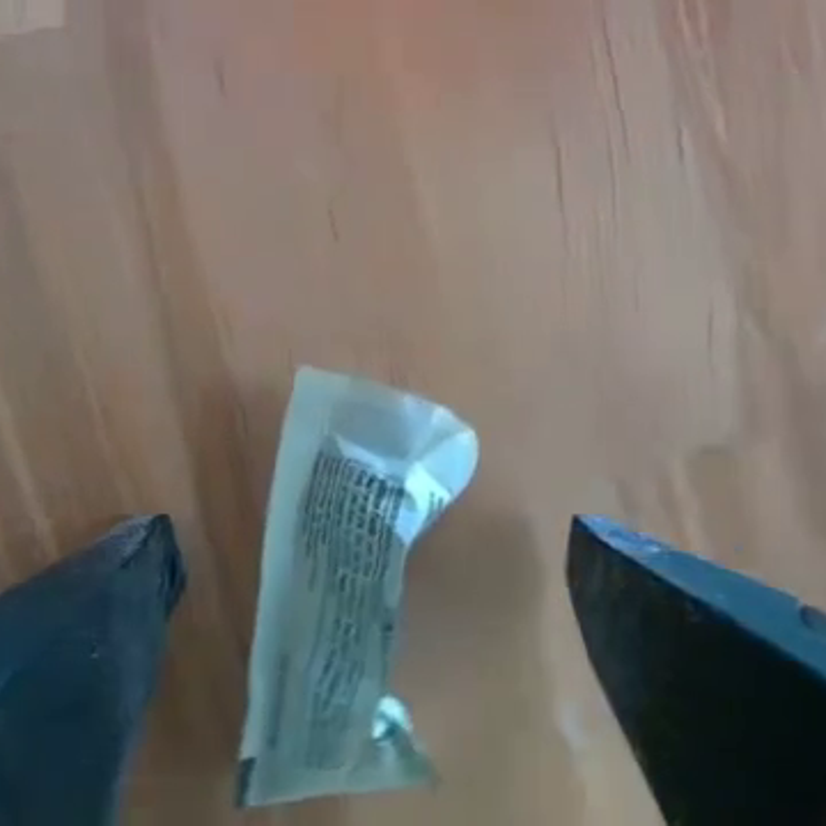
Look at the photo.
<question>Work out how far left or right the single sweetener packet at (345, 583) is from the claw. A rough figure will do. Tell me briefly.</question>
<answer>6mm left, approximately.</answer>
